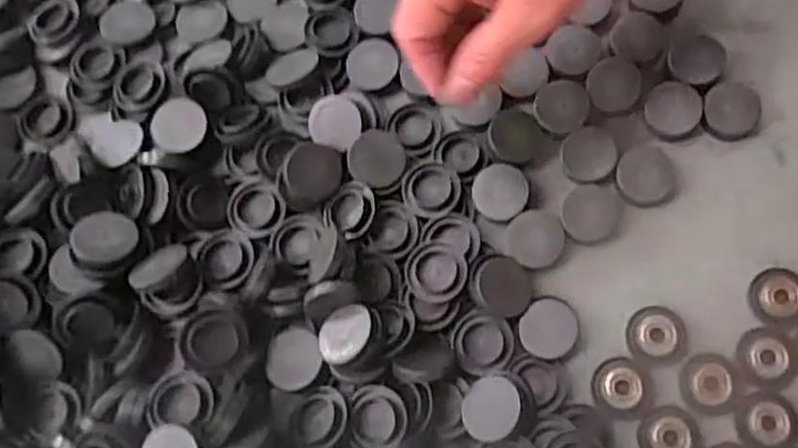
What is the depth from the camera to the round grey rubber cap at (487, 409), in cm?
37.1
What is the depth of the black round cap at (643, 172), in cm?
42.0
